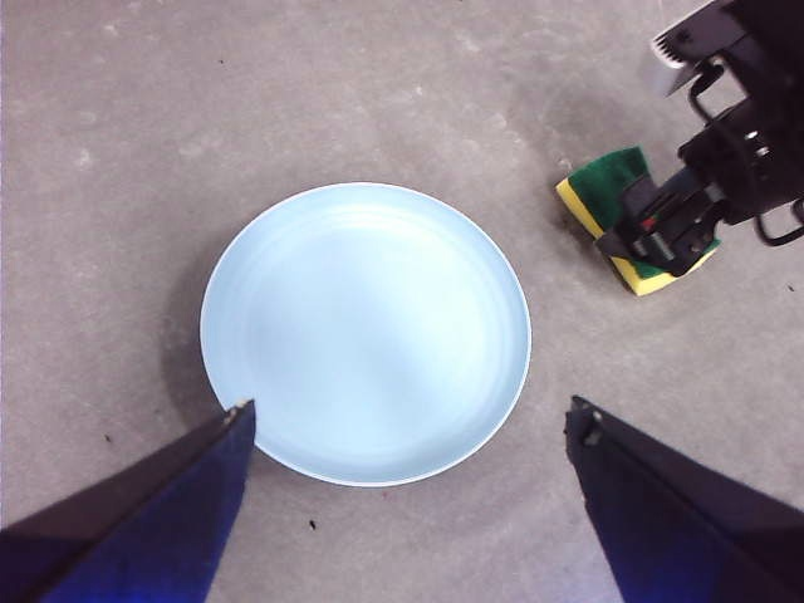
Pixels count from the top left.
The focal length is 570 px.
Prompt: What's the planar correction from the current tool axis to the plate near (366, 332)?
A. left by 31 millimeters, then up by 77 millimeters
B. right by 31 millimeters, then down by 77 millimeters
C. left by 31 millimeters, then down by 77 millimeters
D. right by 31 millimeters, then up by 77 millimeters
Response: C. left by 31 millimeters, then down by 77 millimeters

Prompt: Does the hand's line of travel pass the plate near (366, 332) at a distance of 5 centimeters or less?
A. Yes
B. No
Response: B. No

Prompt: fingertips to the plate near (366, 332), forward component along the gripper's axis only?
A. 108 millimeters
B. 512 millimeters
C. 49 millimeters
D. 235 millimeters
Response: D. 235 millimeters

